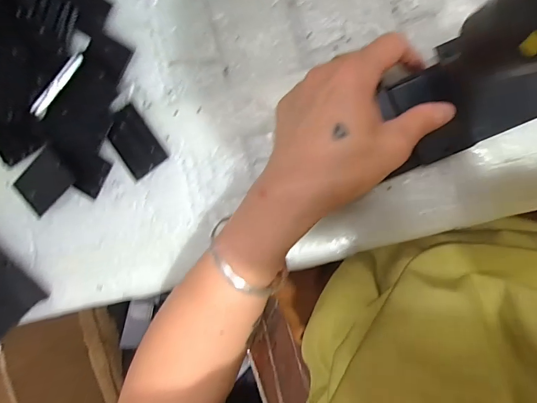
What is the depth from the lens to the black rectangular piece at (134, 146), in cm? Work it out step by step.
Edges: (114, 112), (154, 169)
Real span across the view ≈ 5.5 cm
Span in pixels = sqrt((154 - 114)^2 + (169 - 112)^2) = 70 px
Focal length ≈ 360 px
Depth = focal length * real span / span in pixels = 360 * 5.5 / 70 = 28.3 cm
